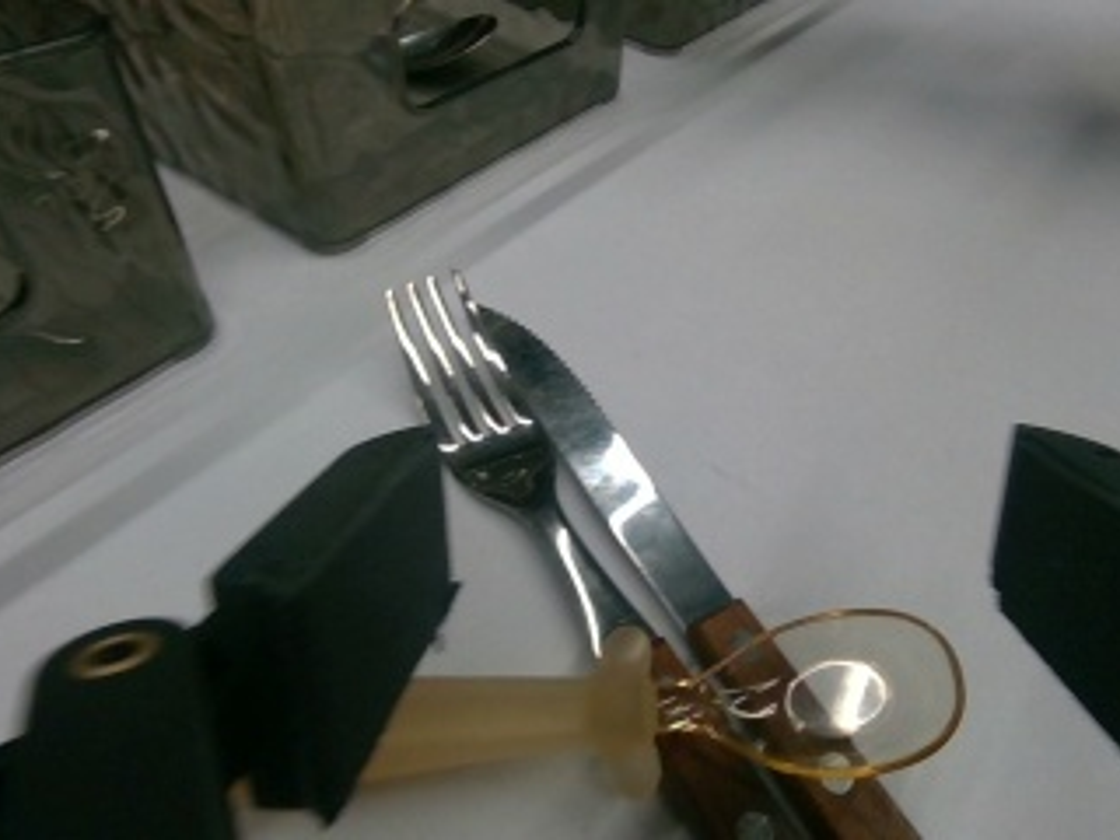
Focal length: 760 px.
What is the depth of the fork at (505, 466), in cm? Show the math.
Real size ~ 2.0 cm
Edges: (471, 485), (549, 444)
Size in the image = sqrt((549 - 471)**2 + (485 - 444)**2) = 88 px
Distance from the camera = focal length * real size / size in the image = 760 * 2.0 / 88 = 17.3 cm
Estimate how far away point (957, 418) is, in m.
0.205
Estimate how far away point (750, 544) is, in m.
0.170
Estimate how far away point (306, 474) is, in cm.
16.9
